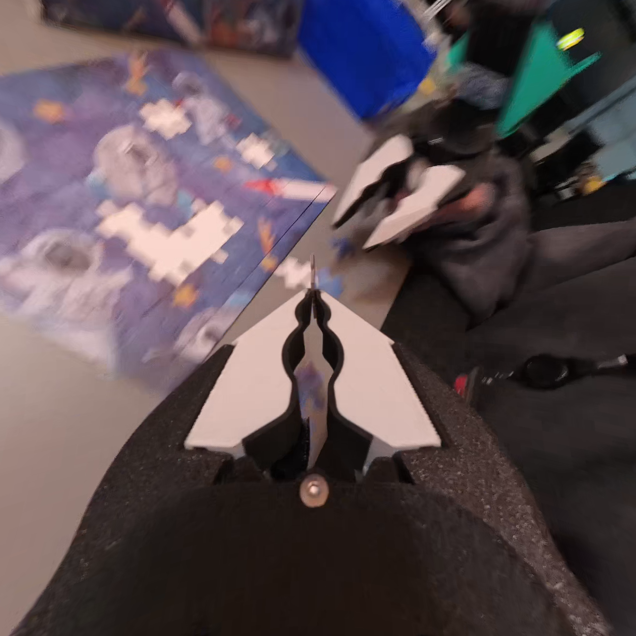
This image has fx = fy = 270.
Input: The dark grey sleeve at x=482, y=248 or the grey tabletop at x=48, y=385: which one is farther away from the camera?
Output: the dark grey sleeve
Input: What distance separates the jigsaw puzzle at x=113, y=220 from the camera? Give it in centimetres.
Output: 18.2 centimetres
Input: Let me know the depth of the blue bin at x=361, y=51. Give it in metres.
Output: 0.382 metres
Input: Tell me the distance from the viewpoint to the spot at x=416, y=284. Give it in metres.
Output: 0.336 metres
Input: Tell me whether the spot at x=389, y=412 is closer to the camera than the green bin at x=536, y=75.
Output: yes
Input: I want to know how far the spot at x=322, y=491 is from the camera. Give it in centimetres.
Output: 5.2 centimetres
